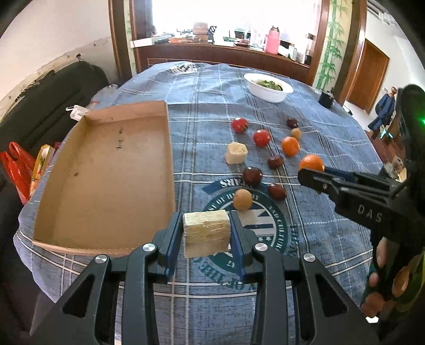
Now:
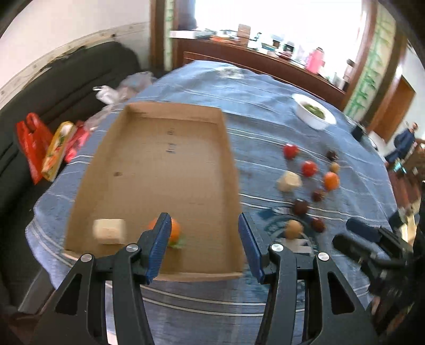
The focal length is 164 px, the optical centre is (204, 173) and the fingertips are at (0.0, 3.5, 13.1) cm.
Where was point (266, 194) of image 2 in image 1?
[212, 169]
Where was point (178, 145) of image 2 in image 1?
[126, 141]
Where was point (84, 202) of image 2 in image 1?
[49, 201]
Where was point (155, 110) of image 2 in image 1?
[107, 115]
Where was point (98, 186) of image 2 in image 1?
[61, 186]
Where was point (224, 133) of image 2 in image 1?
[167, 122]
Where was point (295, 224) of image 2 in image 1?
[245, 193]
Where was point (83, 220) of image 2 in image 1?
[50, 215]
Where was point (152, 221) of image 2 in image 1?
[101, 207]
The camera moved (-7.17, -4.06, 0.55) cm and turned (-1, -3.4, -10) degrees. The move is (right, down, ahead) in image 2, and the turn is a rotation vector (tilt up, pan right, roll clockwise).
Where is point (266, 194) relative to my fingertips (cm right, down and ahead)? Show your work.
Same point in image 1: (212, 169)
Lens distortion: too large to triangulate
Depth by eye ~ 24.6 cm
Right of the camera ~ 9.9 cm
Down from the camera ~ 3.3 cm
From the fingertips = (right, down, depth) - fingertips = (9.9, 3.3, 24.6) - (0.0, 3.5, 13.1) = (9.9, -0.2, 11.5) cm
Is that point where the fingertips would close? no
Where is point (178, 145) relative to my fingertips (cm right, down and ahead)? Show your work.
Same point in image 1: (126, 141)
Lens distortion: too large to triangulate
Depth by eye ~ 28.3 cm
Right of the camera ~ -4.5 cm
Down from the camera ~ -5.0 cm
From the fingertips = (right, down, depth) - fingertips = (-4.5, -5.0, 28.3) - (0.0, 3.5, 13.1) = (-4.5, -8.5, 15.2) cm
Is that point where the fingertips would close? no
